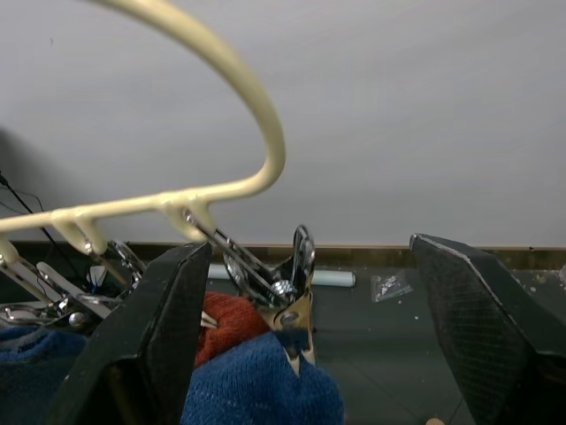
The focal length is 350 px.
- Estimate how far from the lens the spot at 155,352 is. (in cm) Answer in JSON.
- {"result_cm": 6}
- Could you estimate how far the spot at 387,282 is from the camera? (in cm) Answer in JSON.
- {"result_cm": 103}
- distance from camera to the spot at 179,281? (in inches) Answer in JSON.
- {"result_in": 3}
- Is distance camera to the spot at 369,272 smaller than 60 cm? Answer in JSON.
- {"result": false}
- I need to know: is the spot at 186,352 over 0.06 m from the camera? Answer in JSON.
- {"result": true}
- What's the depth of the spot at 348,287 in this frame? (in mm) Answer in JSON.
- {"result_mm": 1030}
